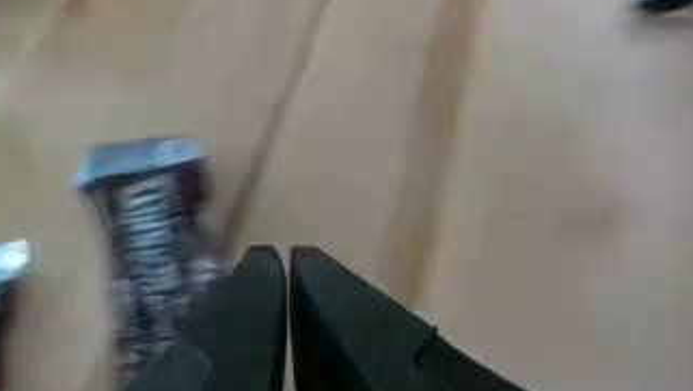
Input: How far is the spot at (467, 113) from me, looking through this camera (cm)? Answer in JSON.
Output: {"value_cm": 18.0}
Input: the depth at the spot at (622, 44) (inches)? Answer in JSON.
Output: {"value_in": 7.5}
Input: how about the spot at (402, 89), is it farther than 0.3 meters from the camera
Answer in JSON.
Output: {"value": false}
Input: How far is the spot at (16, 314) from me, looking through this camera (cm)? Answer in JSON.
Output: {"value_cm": 15.4}
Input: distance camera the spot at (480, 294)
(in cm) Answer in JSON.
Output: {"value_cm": 15.3}
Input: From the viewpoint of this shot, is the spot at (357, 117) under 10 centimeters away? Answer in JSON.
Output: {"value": false}
